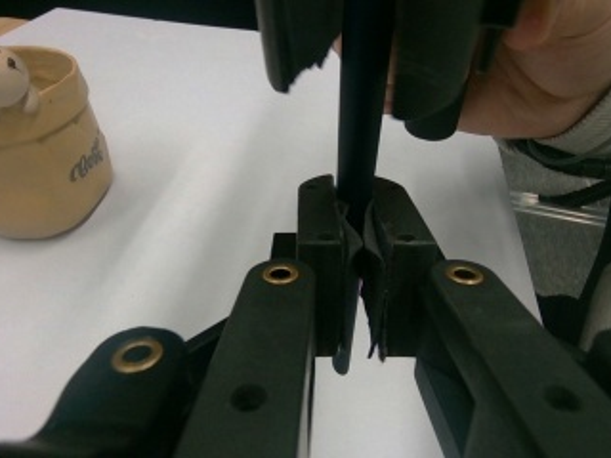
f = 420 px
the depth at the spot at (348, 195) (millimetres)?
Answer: The spot at (348, 195) sits about 104 mm away.
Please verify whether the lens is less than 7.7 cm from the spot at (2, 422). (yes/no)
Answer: No.
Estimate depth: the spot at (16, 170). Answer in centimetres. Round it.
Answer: 21 cm or so.
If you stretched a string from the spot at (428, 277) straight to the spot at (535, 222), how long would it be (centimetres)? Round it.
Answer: approx 135 cm
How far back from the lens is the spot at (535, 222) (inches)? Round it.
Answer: 49 in.
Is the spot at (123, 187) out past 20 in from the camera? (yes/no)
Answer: No.
